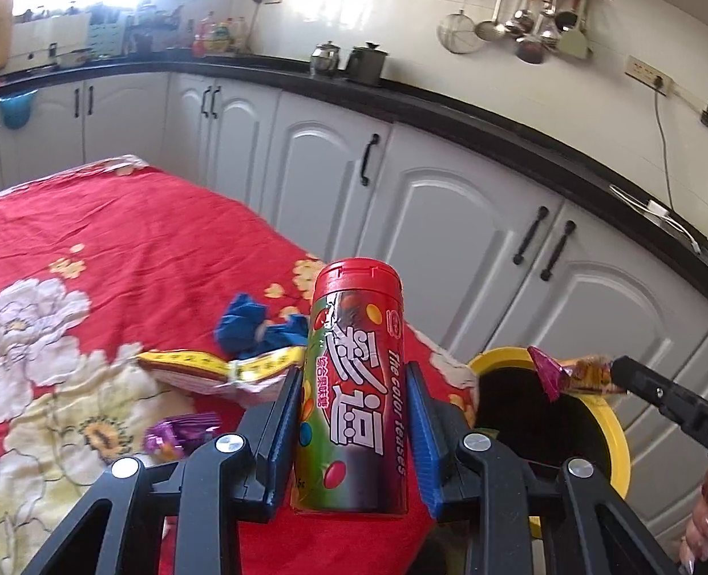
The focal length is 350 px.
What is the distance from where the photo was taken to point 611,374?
178 mm

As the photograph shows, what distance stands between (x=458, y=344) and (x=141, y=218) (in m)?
0.690

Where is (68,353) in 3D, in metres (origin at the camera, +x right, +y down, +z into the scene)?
(-0.223, 0.050, 0.204)

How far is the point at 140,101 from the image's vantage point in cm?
119.7

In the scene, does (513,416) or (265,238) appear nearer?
(265,238)

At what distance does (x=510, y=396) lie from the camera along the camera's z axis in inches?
18.28

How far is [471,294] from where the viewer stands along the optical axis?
72.7 centimetres

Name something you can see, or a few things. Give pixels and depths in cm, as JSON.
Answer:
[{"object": "flattened yellow-edged packet", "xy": [217, 373], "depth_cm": 20.7}, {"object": "crumpled blue wrapper", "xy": [258, 327], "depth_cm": 26.1}, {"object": "candy tube", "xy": [355, 388], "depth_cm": 9.8}, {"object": "small purple wrapper", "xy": [180, 434], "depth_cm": 17.2}, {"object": "red floral tablecloth", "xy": [132, 250], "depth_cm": 32.7}]

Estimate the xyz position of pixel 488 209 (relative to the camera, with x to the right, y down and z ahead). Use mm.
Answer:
(264, -153, 643)

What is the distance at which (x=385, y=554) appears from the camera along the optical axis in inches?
6.53

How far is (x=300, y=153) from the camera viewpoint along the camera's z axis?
0.912 metres

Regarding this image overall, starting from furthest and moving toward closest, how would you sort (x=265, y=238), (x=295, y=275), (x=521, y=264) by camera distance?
(x=521, y=264) → (x=265, y=238) → (x=295, y=275)

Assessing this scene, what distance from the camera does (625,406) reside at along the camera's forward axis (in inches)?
21.37

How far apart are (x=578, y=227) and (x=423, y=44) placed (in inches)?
39.34

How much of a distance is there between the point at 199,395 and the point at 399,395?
0.579 feet

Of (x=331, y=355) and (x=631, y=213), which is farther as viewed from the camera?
(x=631, y=213)

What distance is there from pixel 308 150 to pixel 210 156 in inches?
21.68

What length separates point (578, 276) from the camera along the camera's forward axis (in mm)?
561
